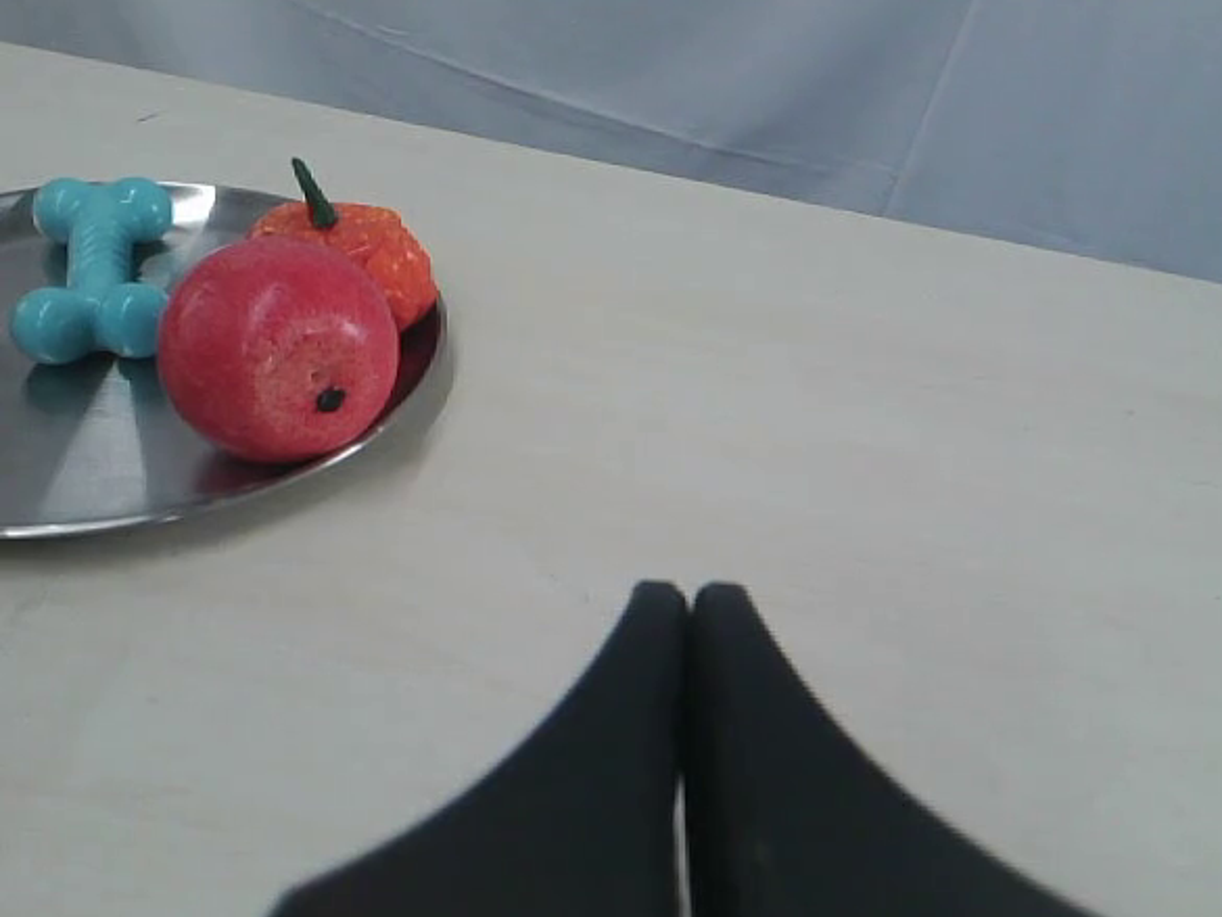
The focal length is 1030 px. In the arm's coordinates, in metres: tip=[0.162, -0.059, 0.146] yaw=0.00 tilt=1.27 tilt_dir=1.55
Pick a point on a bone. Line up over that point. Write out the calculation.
Bone: pixel (97, 264)
Going straight down, the gripper lands: below the image
Offset right in the image ≈ -0.228 m
Offset up in the image ≈ 0.311 m
Image right, in the arm's axes = (cos(yaw), sin(yaw)) = (cos(0.00), sin(0.00)) = (1.000, 0.000)
Image up, in the arm's axes = (-sin(yaw), cos(yaw)) = (0.000, 1.000)
Move = offset right * image right + offset up * image up = -0.228 * (1.000, 0.000) + 0.311 * (0.000, 1.000) = (-0.228, 0.311) m
Target = tip + move = (0.162, -0.059) + (-0.228, 0.311) = (-0.066, 0.252) m
Length of the move = sqrt((-0.228)^2 + 0.311^2) = 0.386 m
Lined up already (within 0.02 m)? 0.386 >= 0.02, so no
